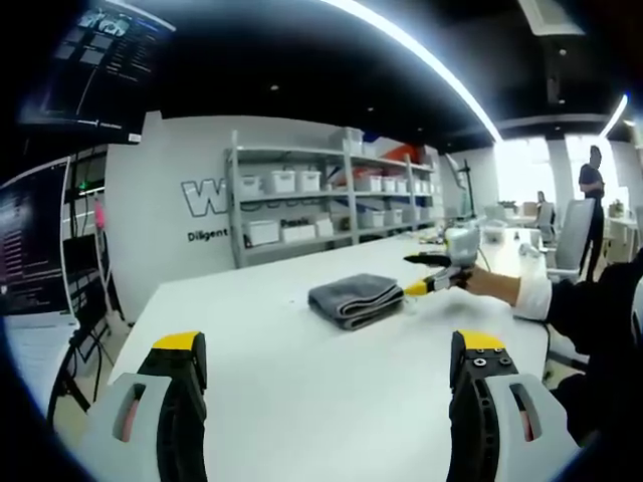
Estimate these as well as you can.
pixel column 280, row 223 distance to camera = 3.00 metres
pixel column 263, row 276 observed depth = 0.86 metres
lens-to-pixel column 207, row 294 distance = 0.65 metres
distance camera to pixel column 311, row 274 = 0.84 metres
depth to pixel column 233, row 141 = 1.95 metres
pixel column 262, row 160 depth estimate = 2.63 metres
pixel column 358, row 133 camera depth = 2.98 metres
